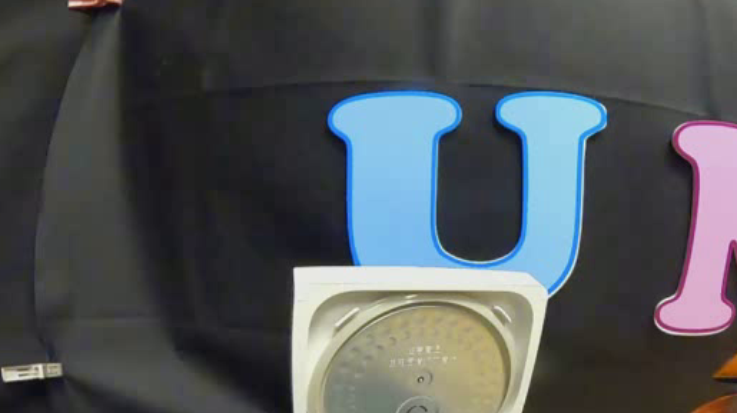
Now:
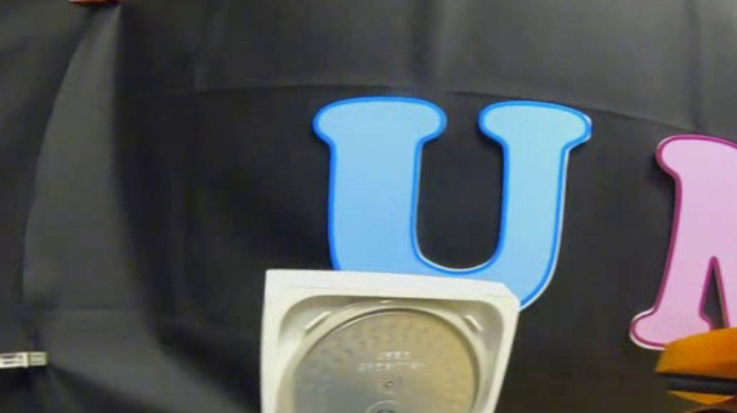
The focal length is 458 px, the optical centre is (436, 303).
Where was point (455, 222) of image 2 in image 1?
[476, 213]
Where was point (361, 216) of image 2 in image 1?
[380, 211]
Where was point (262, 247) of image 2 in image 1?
[280, 247]
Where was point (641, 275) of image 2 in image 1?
[663, 260]
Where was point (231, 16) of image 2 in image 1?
[235, 16]
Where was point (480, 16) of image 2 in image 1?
[488, 8]
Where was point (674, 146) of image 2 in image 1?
[689, 132]
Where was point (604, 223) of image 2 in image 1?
[624, 211]
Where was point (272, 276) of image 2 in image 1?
[299, 274]
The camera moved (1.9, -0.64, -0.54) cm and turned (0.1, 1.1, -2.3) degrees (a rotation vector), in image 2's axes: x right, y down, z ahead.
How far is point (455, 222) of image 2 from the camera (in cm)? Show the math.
Match in image 1: (476, 213)
Lens distortion: too large to triangulate
Depth by eye ≈ 55.3 cm
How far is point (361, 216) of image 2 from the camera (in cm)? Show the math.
Match in image 1: (380, 211)
Lens distortion: too large to triangulate
Depth by eye ≈ 56.2 cm
